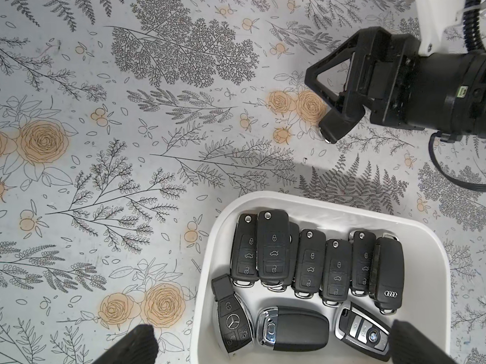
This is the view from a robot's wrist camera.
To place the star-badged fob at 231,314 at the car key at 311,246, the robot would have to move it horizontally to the right in the image.
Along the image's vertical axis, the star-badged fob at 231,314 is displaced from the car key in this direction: down.
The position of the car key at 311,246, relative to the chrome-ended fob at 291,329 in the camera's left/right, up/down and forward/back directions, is 2cm right, 8cm up and 2cm forward.
